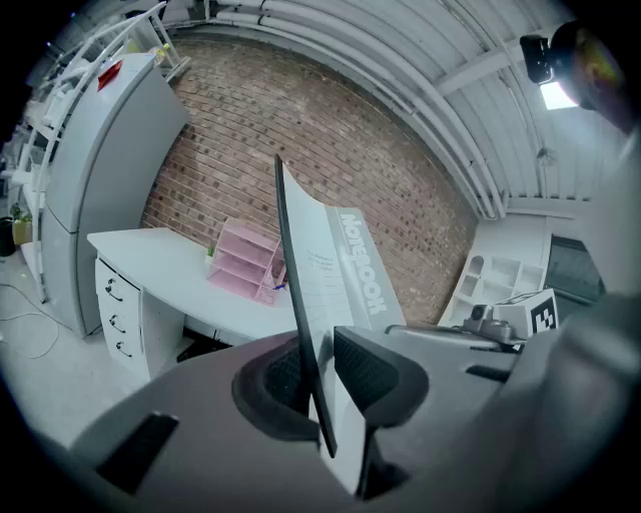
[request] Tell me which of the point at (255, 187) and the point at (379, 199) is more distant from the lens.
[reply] The point at (379, 199).
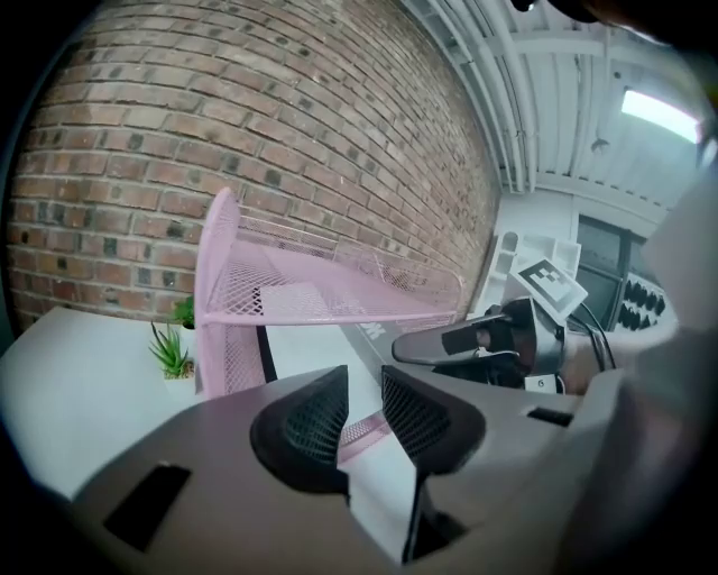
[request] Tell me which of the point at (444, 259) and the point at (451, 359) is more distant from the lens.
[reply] The point at (444, 259).
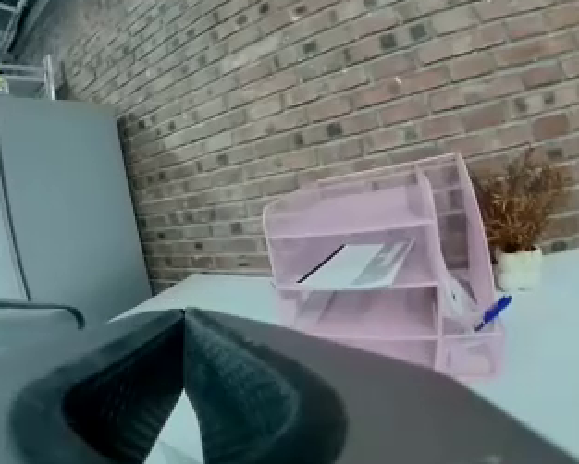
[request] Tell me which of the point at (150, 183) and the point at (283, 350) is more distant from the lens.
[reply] The point at (150, 183).
